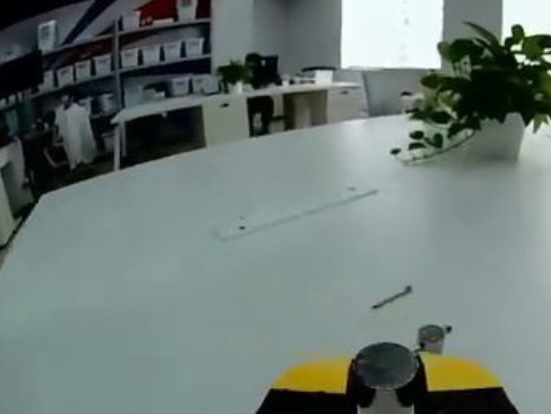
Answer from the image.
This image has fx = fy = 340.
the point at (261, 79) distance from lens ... 3.617m
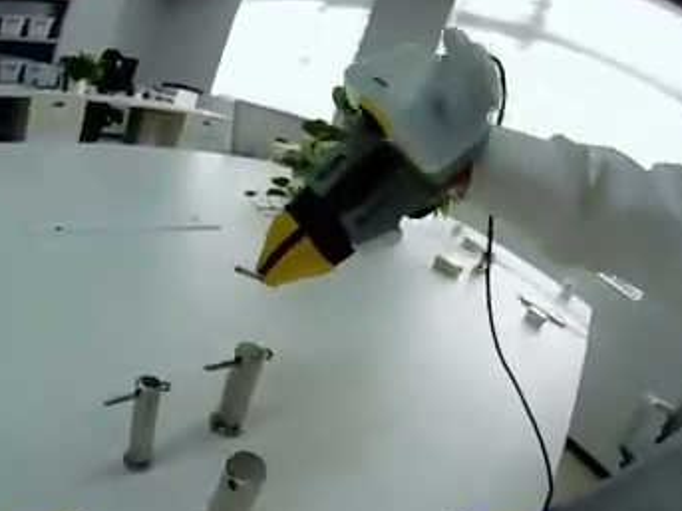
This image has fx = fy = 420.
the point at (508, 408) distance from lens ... 0.463m
